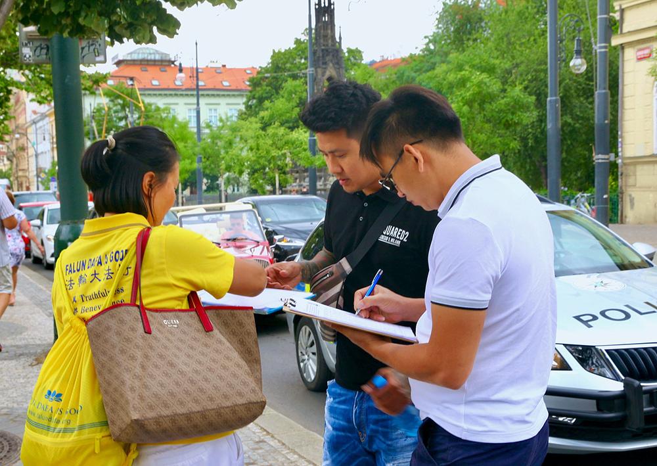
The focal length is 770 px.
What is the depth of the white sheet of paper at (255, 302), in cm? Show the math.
Endpoints: (200, 300), (313, 296)
True size ≈ 38.4 cm
Size in the image = √((313 - 200)² + (300 - 296)²) = 113 px
Distance = focal length · true size / size in the image = 770 · 38.4 / 113 = 261.7 cm
